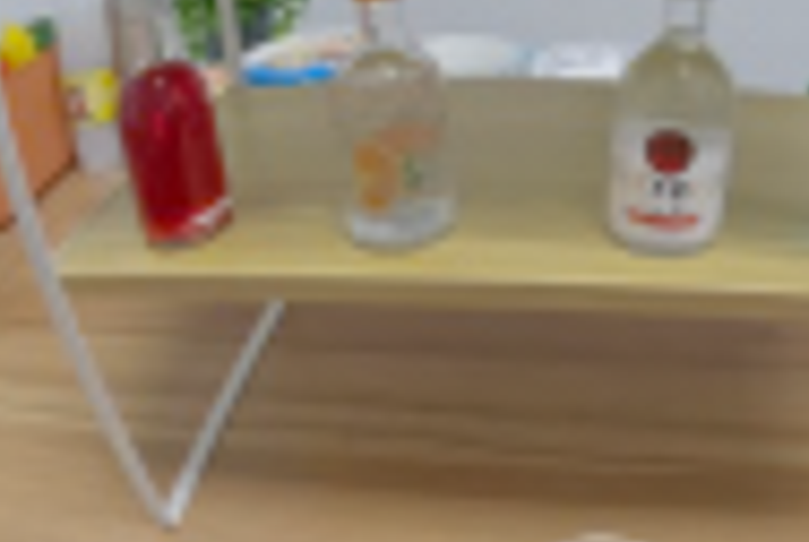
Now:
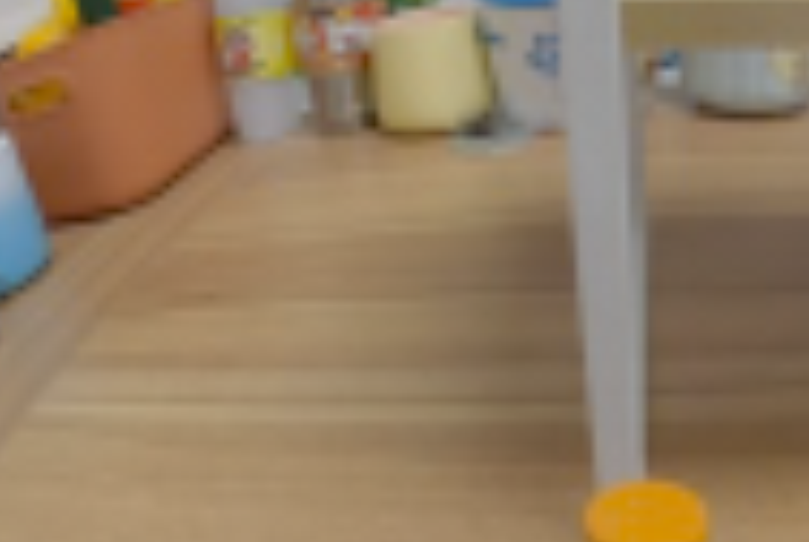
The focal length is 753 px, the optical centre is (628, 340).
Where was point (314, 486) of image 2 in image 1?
[44, 467]
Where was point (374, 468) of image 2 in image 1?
[74, 460]
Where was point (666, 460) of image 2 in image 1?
[216, 471]
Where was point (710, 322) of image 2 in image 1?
[291, 373]
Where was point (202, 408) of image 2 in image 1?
[4, 409]
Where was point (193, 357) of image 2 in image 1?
[7, 370]
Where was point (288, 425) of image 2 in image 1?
[42, 426]
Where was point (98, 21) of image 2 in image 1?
out of view
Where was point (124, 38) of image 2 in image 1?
out of view
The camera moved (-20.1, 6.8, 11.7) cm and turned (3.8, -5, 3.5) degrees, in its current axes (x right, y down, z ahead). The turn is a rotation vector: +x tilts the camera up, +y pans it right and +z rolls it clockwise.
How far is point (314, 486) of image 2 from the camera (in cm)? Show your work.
Match in image 1: (44, 467)
Lens distortion: too large to triangulate
Estimated depth: about 24.9 cm
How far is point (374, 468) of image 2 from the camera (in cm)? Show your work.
Match in image 1: (74, 460)
Lens distortion: too large to triangulate
Estimated depth: about 25.7 cm
